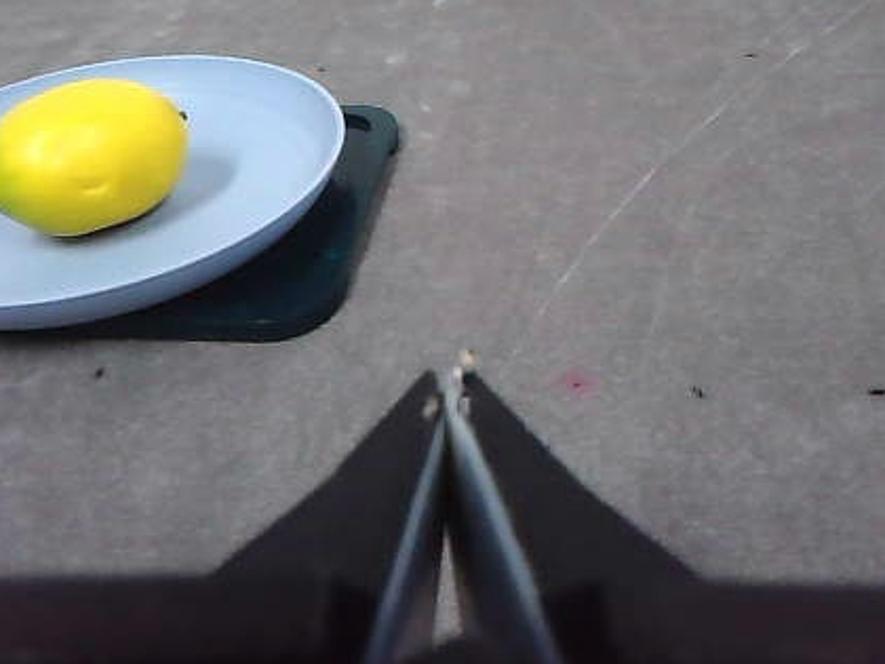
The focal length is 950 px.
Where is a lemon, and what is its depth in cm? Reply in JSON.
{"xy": [83, 157], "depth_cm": 34.1}
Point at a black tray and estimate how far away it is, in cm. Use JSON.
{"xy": [289, 289], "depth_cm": 34.0}
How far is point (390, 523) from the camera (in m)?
0.088
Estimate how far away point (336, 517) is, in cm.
8.8
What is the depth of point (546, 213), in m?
0.382
